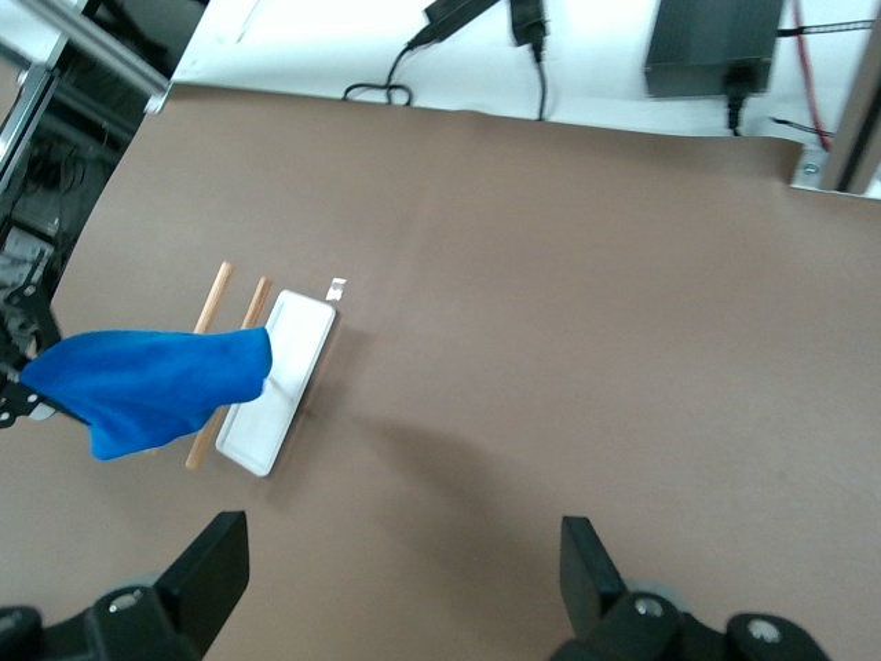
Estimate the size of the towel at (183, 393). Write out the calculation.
Actual size ~ 16.4 cm
Opposite edges: (45, 396), (261, 392)
Apparent size = sqrt((261 - 45)**2 + (396 - 392)**2) = 216 px
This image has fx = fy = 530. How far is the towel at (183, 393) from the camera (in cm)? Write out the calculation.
Distance = focal length * actual size / apparent size = 530 * 16.4 / 216 = 40.2 cm
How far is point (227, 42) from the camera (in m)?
1.029
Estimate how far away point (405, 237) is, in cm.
70.2
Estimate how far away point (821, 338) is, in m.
0.466
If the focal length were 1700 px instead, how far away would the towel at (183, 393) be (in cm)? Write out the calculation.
Distance = focal length * actual size / apparent size = 1700 * 16.4 / 216 = 129.1 cm
